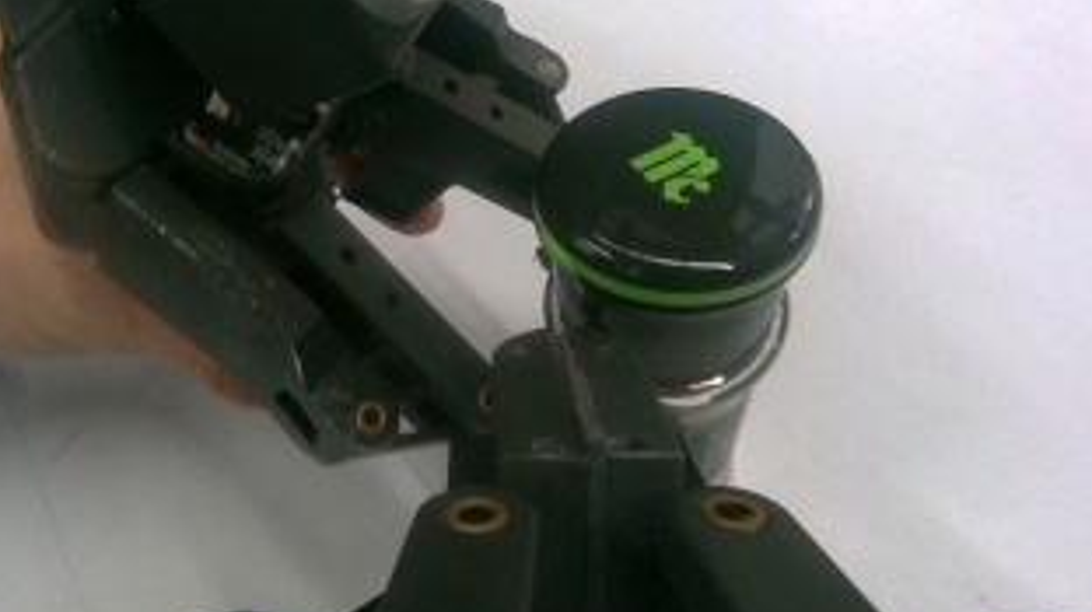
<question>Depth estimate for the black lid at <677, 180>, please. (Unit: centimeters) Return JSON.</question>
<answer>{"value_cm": 10.8}</answer>
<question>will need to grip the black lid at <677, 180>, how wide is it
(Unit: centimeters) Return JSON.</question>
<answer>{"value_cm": 3.9}</answer>
